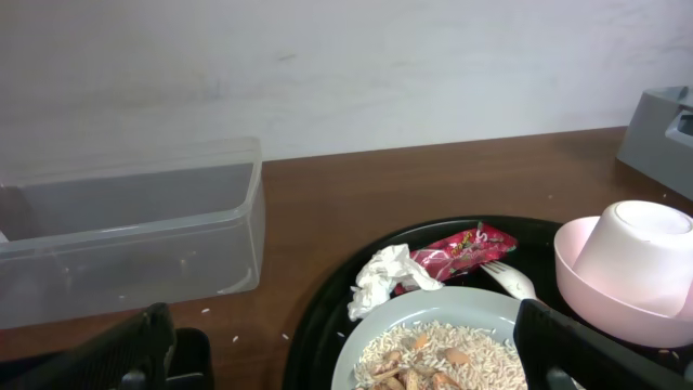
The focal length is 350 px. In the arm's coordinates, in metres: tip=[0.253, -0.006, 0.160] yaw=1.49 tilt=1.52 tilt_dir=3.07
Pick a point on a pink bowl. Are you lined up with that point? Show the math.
Pink bowl: at (641, 326)
Spot straight below the gripper: below the picture
Offset right in the picture: about 0.196 m
Offset up in the picture: about 0.100 m
Picture right, in the arm's axes = (cos(yaw), sin(yaw)) = (cos(1.49), sin(1.49)) = (0.081, 0.997)
Picture up, in the arm's axes = (-sin(yaw), cos(yaw)) = (-0.997, 0.081)
Move = offset right * picture right + offset up * picture up = 0.196 * (0.081, 0.997) + 0.100 * (-0.997, 0.081) = (-0.084, 0.204) m
Goal = tip + move = (0.253, -0.006) + (-0.084, 0.204) = (0.169, 0.198) m
Length of the move = sqrt((-0.084)^2 + 0.204^2) = 0.221 m
Lined up (within 0.02 m)? 0.221 >= 0.02, so no
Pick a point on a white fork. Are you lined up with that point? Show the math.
White fork: at (509, 276)
Spot straight below the gripper: below the picture
Offset right in the picture: about 0.135 m
Offset up in the picture: about 0.170 m
Picture right, in the arm's axes = (cos(yaw), sin(yaw)) = (cos(1.49), sin(1.49)) = (0.081, 0.997)
Picture up, in the arm's axes = (-sin(yaw), cos(yaw)) = (-0.997, 0.081)
Move = offset right * picture right + offset up * picture up = 0.135 * (0.081, 0.997) + 0.170 * (-0.997, 0.081) = (-0.159, 0.148) m
Goal = tip + move = (0.253, -0.006) + (-0.159, 0.148) = (0.094, 0.142) m
Length of the move = sqrt((-0.159)^2 + 0.148^2) = 0.217 m
Lined up (within 0.02 m)? 0.217 >= 0.02, so no
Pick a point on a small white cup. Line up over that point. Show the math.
Small white cup: at (633, 263)
Spot straight below the gripper: below the picture
Offset right in the picture: about 0.199 m
Offset up in the picture: about 0.128 m
Picture right, in the arm's axes = (cos(yaw), sin(yaw)) = (cos(1.49), sin(1.49)) = (0.081, 0.997)
Picture up, in the arm's axes = (-sin(yaw), cos(yaw)) = (-0.997, 0.081)
Move = offset right * picture right + offset up * picture up = 0.199 * (0.081, 0.997) + 0.128 * (-0.997, 0.081) = (-0.111, 0.209) m
Goal = tip + move = (0.253, -0.006) + (-0.111, 0.209) = (0.142, 0.203) m
Length of the move = sqrt((-0.111)^2 + 0.209^2) = 0.237 m
Already lined up (within 0.02 m)? 0.237 >= 0.02, so no
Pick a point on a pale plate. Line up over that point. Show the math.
Pale plate: at (468, 307)
Spot straight below the gripper: below the picture
Offset right in the picture: about 0.089 m
Offset up in the picture: about 0.139 m
Picture right, in the arm's axes = (cos(yaw), sin(yaw)) = (cos(1.49), sin(1.49)) = (0.081, 0.997)
Picture up, in the arm's axes = (-sin(yaw), cos(yaw)) = (-0.997, 0.081)
Move = offset right * picture right + offset up * picture up = 0.089 * (0.081, 0.997) + 0.139 * (-0.997, 0.081) = (-0.131, 0.100) m
Goal = tip + move = (0.253, -0.006) + (-0.131, 0.100) = (0.122, 0.094) m
Length of the move = sqrt((-0.131)^2 + 0.100^2) = 0.165 m
Already lined up (within 0.02 m)? 0.165 >= 0.02, so no
